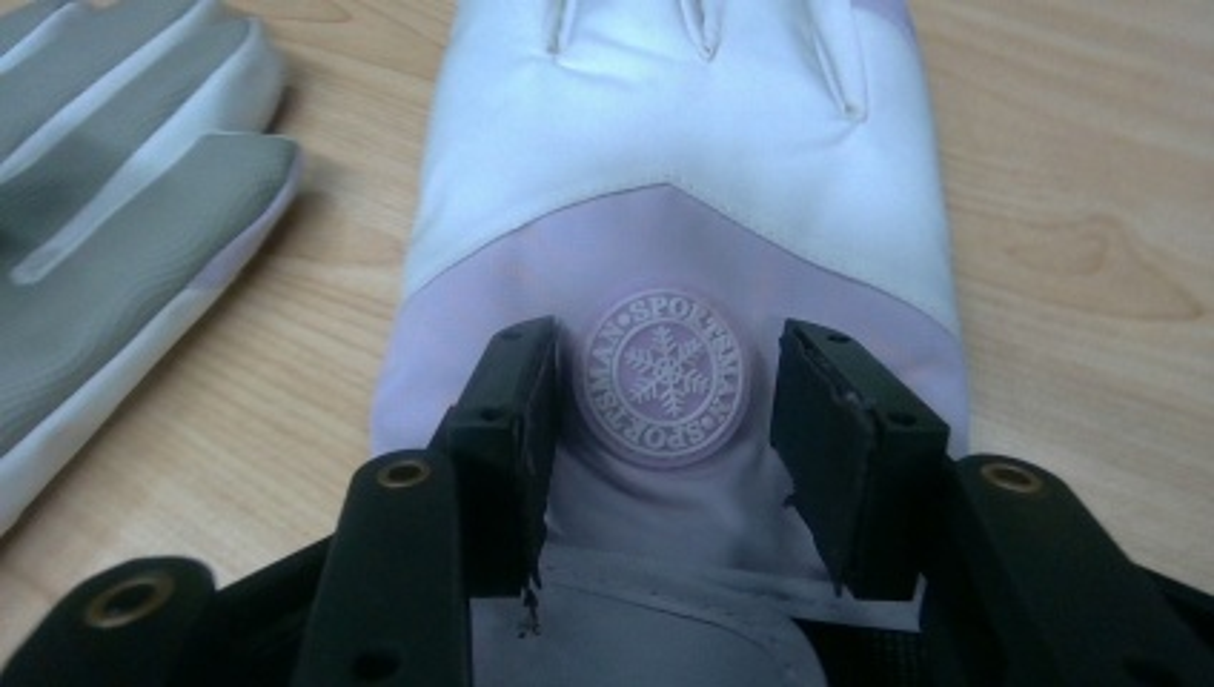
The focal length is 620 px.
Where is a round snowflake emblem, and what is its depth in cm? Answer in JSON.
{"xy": [665, 376], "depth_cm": 9.4}
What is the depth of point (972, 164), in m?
0.151
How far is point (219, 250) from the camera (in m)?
0.135
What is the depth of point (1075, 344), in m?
0.130
